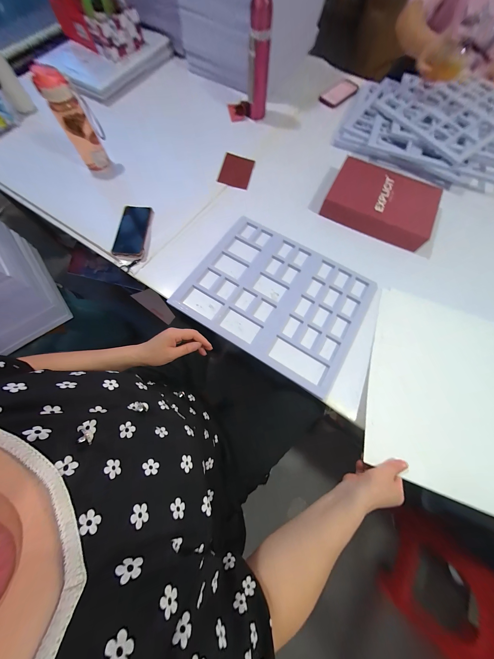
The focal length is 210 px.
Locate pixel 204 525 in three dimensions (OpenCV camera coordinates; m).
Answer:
(-0.042, 0.194, 0.208)

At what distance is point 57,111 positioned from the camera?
53.3 centimetres

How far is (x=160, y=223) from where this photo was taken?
584 millimetres

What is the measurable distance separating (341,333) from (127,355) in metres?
0.470

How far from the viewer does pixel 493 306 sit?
55.7 cm

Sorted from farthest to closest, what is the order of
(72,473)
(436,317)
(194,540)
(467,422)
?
(436,317) → (467,422) → (194,540) → (72,473)

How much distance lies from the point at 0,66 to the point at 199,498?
129.0cm

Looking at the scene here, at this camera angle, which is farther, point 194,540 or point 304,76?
point 304,76

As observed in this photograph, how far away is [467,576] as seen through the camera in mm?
747

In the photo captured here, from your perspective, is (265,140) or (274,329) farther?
(265,140)

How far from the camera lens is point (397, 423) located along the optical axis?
0.601 m

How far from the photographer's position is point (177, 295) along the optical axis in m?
0.524

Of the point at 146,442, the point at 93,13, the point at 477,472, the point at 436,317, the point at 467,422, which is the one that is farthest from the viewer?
the point at 93,13

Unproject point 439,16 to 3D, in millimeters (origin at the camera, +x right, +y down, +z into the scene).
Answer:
(767, -1242, 832)

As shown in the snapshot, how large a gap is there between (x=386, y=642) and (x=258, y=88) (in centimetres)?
215.7

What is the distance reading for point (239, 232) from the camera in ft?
2.011

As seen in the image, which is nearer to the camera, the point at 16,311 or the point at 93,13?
the point at 16,311

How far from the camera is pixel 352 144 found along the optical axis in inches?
28.92

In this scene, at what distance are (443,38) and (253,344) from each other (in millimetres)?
1182

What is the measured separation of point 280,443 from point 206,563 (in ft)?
1.075

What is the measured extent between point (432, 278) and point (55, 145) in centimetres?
133.4

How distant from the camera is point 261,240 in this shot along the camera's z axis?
1.996ft

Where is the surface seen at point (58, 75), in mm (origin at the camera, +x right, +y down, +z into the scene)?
(-437, -588, 485)
